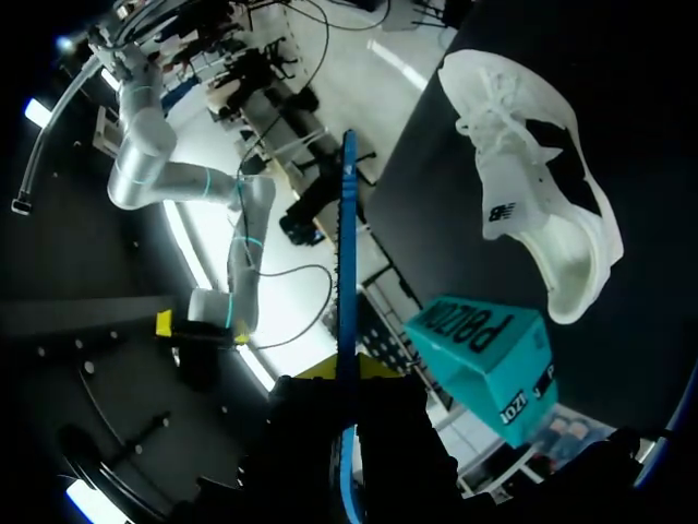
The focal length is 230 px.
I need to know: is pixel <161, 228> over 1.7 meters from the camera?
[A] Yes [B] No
[A] Yes
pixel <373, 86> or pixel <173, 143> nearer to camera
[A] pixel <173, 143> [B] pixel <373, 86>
[A] pixel <173, 143>
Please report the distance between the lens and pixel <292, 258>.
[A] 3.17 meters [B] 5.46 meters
[A] 3.17 meters
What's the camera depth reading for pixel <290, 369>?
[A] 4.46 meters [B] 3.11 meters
[B] 3.11 meters
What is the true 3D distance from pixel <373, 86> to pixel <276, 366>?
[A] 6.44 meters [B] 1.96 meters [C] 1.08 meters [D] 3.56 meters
[D] 3.56 meters
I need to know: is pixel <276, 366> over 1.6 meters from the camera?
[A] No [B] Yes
[B] Yes
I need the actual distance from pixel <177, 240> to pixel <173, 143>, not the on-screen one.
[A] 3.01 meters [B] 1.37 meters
[A] 3.01 meters
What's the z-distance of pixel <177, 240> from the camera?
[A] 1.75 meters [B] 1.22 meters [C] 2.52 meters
[C] 2.52 meters
